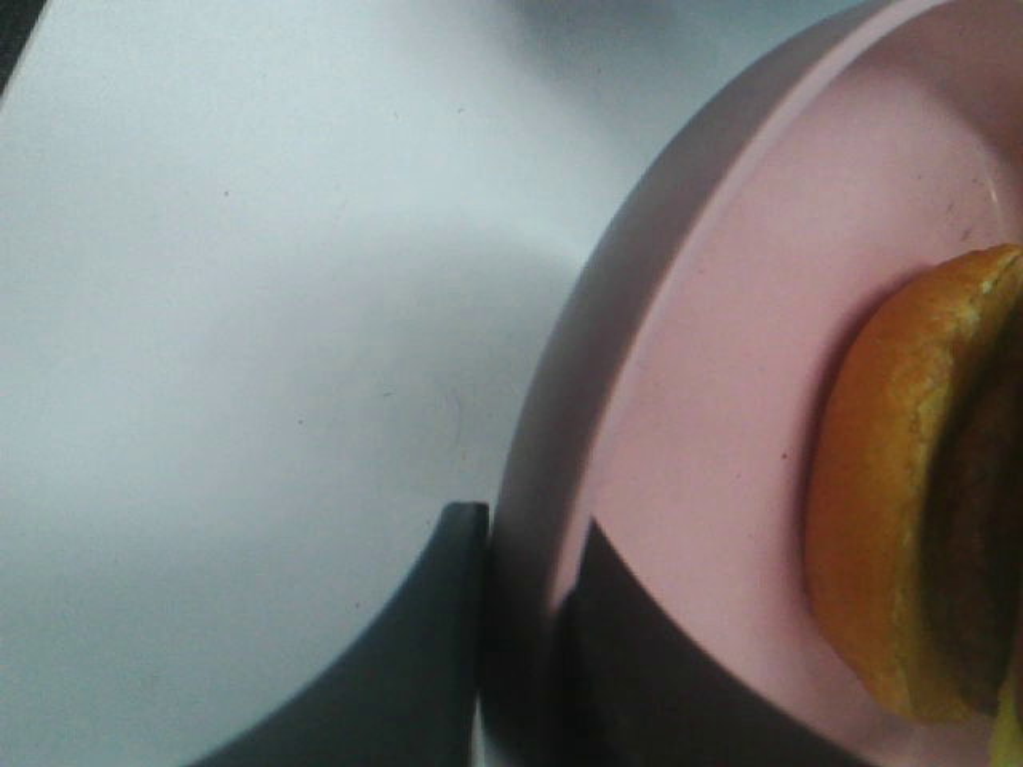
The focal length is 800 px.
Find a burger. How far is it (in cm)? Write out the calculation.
Position in the image: (911, 513)
Endpoints: (912, 280), (912, 718)
Size in the image = 718 - 280 = 438 px
Real size: about 8.4 cm
Depth = focal length * real size / size in the image = 800 * 8.4 / 438 = 15.3 cm
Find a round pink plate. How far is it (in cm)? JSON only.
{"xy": [704, 400], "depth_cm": 14.8}
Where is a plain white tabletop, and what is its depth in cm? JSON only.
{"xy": [240, 318], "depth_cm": 24.5}
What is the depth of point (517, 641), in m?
0.09
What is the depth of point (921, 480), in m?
0.15
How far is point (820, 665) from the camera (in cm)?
17.0
